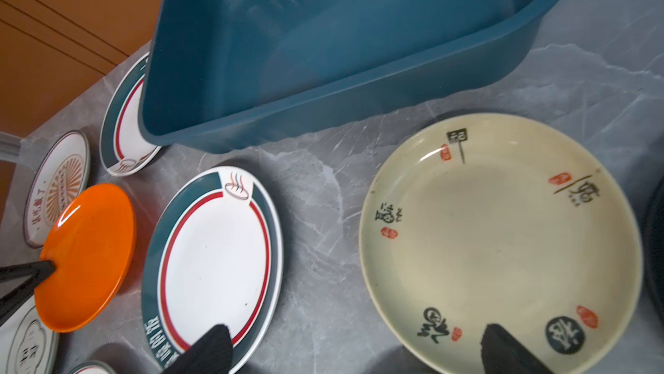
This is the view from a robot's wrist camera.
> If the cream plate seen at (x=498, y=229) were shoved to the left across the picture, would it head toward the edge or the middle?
The middle.
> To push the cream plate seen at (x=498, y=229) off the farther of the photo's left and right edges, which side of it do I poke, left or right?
Right.
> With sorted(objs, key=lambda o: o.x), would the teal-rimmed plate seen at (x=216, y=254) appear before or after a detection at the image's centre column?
Before.
